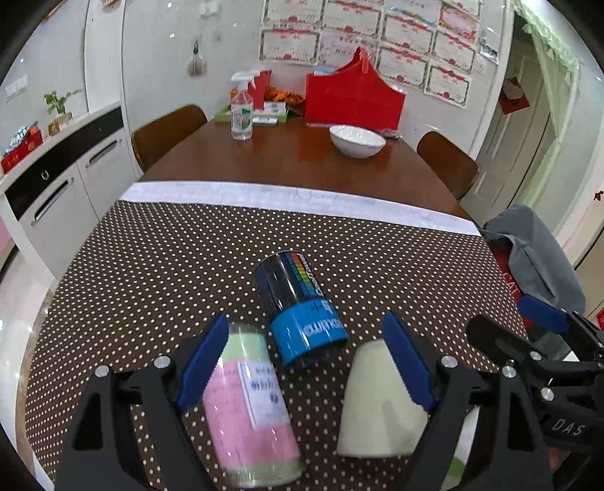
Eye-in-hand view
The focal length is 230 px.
Q1. which one closer to camera, the black-and-blue cup at x=302, y=314 or the brown polka-dot tablecloth at x=159, y=264?
A1. The black-and-blue cup.

Q2. From where the camera sits, does point x=220, y=188 lie nearer than the pale green cup at x=378, y=412? True or false?
A2. False.

Q3. Which of these is closer to the viewer: the pink-and-green cup at x=249, y=408 or point x=398, y=346?
A3. Point x=398, y=346.

Q4. Can you tell how far point x=204, y=194 is from the camera? In m, please.
A4. Around 0.401 m.

Q5. Need to know if point x=146, y=101 is further from the camera than point x=353, y=253. True or false?
A5. True.

Q6. What distance is point x=234, y=117 from the camera at? In m, please.
A6. Around 0.571 m.

Q7. From the camera, how far is point x=122, y=248? In m, please.
A7. Around 0.288 m.

